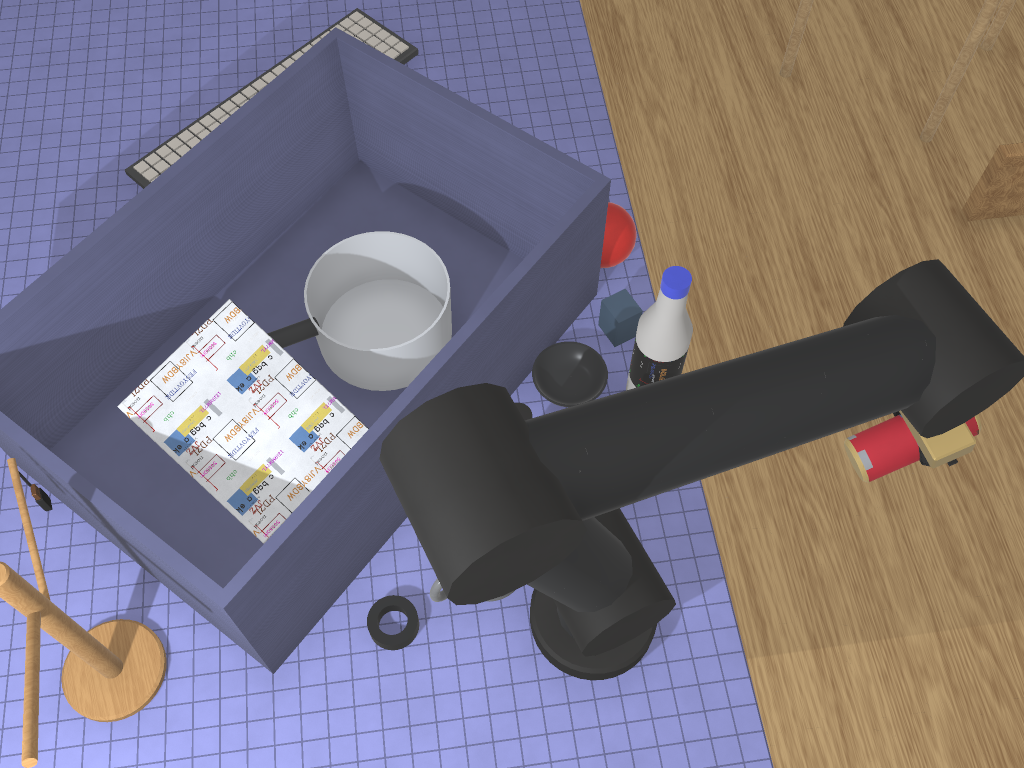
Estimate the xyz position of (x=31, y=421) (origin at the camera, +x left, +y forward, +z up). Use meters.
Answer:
(0.536, 1.168, -0.042)

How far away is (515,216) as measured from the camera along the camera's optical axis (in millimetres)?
1296

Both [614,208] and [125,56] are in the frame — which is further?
[125,56]

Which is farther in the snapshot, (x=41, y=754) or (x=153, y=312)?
(x=153, y=312)

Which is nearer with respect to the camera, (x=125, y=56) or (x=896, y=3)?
(x=125, y=56)

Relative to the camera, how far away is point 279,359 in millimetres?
1089

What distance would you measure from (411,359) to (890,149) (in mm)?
1743

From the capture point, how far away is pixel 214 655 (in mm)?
1104

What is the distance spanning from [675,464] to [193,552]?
25.46 inches

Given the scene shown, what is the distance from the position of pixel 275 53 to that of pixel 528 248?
0.535m

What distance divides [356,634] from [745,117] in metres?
1.873

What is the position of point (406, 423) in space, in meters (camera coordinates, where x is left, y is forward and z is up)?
(0.069, 0.687, -0.026)

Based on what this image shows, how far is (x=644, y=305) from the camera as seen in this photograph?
52.22 inches

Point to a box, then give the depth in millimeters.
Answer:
(244,420), 1074 millimeters

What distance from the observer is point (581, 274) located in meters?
1.237

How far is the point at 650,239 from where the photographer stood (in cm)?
238.2

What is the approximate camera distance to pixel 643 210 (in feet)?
7.952

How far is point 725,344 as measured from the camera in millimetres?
2241
